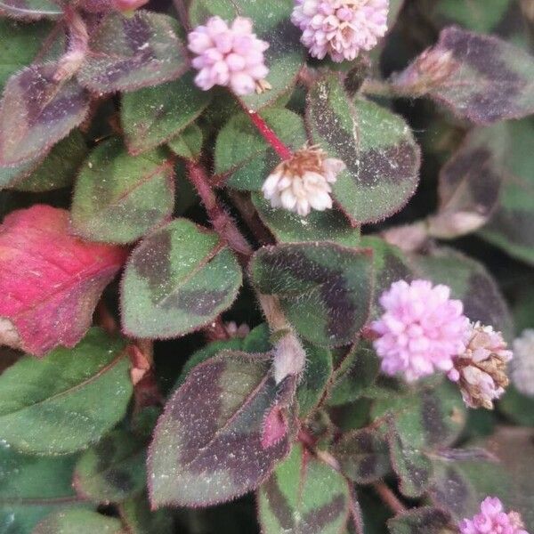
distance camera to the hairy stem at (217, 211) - 13 cm.
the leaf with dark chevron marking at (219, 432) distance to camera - 12 cm.
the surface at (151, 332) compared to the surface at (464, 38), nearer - The surface at (151, 332).
